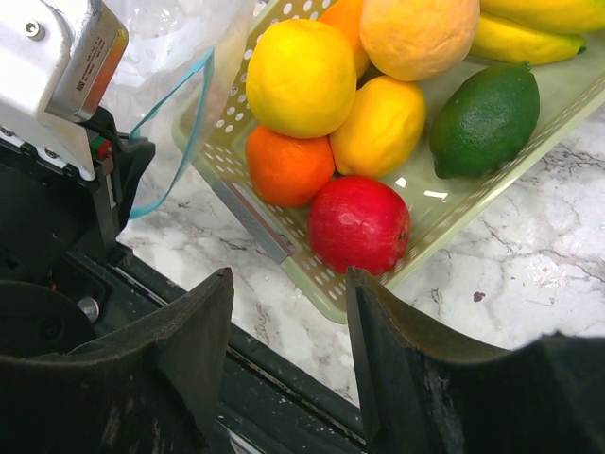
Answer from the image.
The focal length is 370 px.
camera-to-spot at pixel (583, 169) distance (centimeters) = 28.4
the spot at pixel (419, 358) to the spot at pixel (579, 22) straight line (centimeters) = 29.5
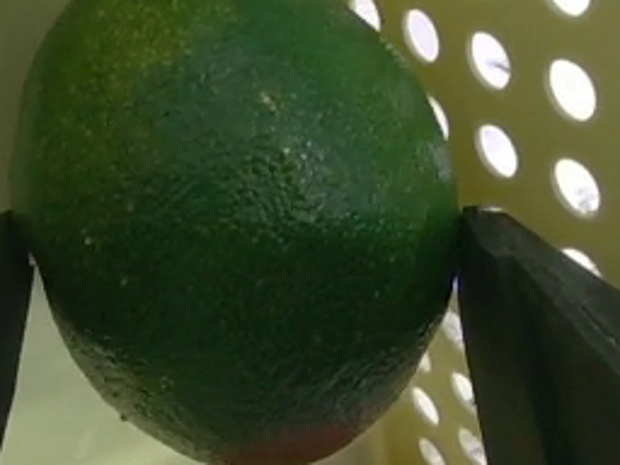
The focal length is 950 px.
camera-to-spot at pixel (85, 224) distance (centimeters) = 11.8
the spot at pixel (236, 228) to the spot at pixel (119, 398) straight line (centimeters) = 3.4
